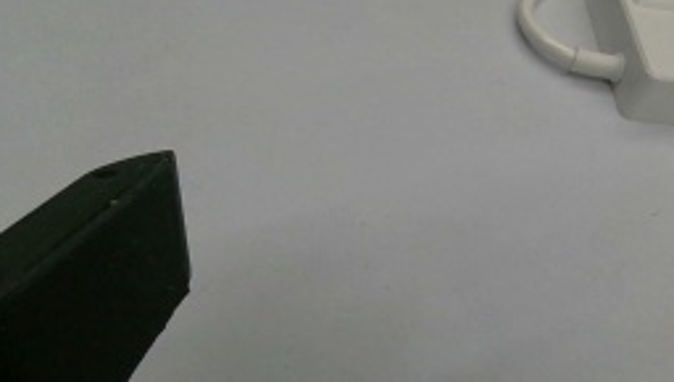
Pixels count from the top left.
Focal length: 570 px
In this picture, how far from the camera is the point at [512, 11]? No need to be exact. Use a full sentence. From the viewpoint of this photo, the point at [512, 11] is 10 in away.
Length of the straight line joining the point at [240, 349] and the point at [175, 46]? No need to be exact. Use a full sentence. Taking depth into account, the point at [240, 349] and the point at [175, 46] are 5 in apart.
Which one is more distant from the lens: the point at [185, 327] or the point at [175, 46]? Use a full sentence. Looking at the point at [185, 327] and the point at [175, 46], the one further back is the point at [175, 46].
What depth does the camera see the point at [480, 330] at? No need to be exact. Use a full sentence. The camera is separated from the point at [480, 330] by 7 in.
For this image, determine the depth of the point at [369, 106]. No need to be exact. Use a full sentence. Seen from the camera, the point at [369, 106] lies at a depth of 9 in.
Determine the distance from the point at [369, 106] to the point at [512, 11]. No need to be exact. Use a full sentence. In the real scene, the point at [369, 106] and the point at [512, 11] are separated by 4 in, point to point.
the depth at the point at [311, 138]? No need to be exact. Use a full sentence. The z-distance from the camera to the point at [311, 138] is 8 in.
